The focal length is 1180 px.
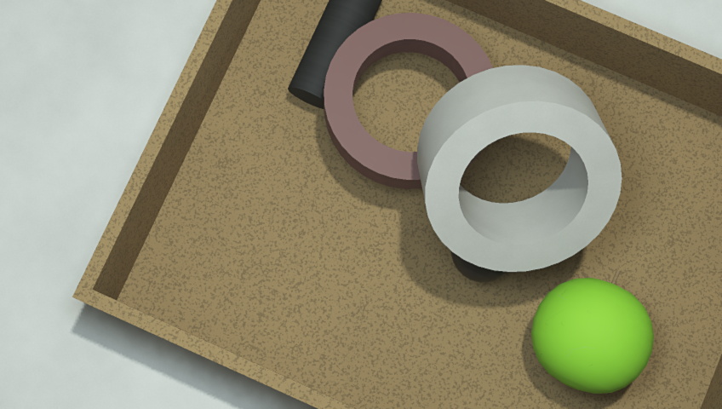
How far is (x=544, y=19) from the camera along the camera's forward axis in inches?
30.75

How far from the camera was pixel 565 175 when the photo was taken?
734 millimetres

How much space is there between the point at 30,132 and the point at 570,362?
1.295 ft

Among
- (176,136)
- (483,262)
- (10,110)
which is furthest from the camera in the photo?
(10,110)

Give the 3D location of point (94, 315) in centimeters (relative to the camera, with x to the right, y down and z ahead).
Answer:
(-17.9, 7.4, 79.2)

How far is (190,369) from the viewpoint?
0.786m

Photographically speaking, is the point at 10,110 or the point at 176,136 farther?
the point at 10,110

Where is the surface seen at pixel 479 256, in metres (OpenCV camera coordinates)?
(0.071, 0.031, 0.711)

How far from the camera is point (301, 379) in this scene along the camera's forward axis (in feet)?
2.564

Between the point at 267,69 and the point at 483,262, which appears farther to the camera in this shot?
the point at 267,69

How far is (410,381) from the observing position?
2.563 ft

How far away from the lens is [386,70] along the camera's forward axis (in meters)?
0.817

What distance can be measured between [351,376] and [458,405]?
0.240ft

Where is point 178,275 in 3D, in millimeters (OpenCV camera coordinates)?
(-122, 48, 794)

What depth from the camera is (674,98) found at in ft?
2.668

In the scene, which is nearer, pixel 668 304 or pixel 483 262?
pixel 483 262

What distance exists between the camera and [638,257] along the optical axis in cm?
79.4

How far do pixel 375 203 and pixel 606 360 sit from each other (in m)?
0.190

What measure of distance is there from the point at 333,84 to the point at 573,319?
0.211 metres

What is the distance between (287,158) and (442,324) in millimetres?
153

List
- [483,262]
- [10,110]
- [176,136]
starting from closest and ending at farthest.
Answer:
[483,262] < [176,136] < [10,110]

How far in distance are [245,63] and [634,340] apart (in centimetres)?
32.1

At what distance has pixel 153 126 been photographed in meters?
0.814
